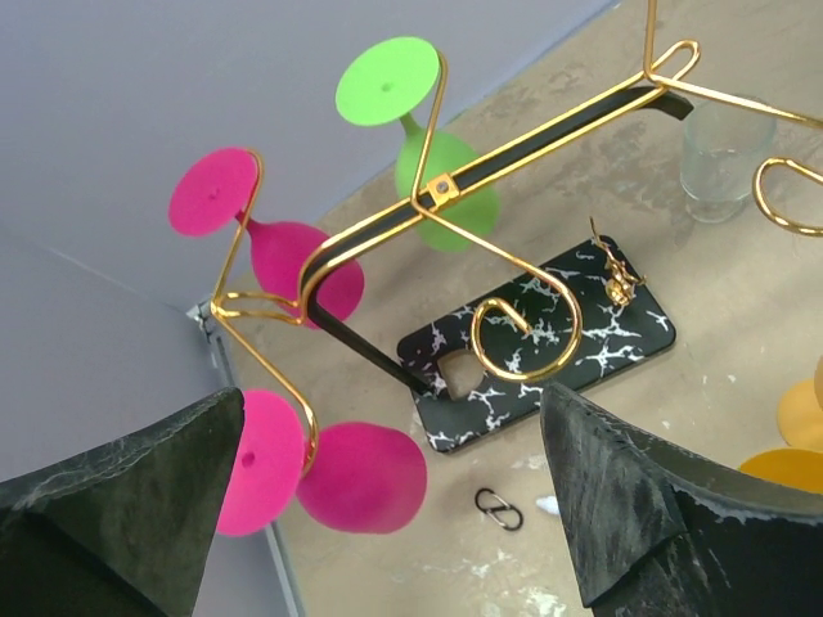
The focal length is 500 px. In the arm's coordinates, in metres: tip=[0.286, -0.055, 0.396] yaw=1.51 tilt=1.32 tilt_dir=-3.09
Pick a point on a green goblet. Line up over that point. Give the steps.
Green goblet: pixel (392, 76)
Where the gripper would land: (566, 508)
Offset right in the image ≈ -0.041 m
Offset up in the image ≈ 0.250 m
Image right, in the arm's axes = (cos(yaw), sin(yaw)) = (cos(1.51), sin(1.51)) = (0.061, 0.998)
Image up, in the arm's axes = (-sin(yaw), cos(yaw)) = (-0.998, 0.061)
Move = offset right × image right + offset up × image up = -0.041 × (0.061, 0.998) + 0.250 × (-0.998, 0.061) = (-0.252, -0.026) m
Goal = tip + move = (0.286, -0.055) + (-0.252, -0.026) = (0.034, -0.081) m
Distance to move = √((-0.252)² + (-0.026)²) = 0.253 m
Lined up already (within 0.02 m)? 0.253 ≥ 0.02, so no
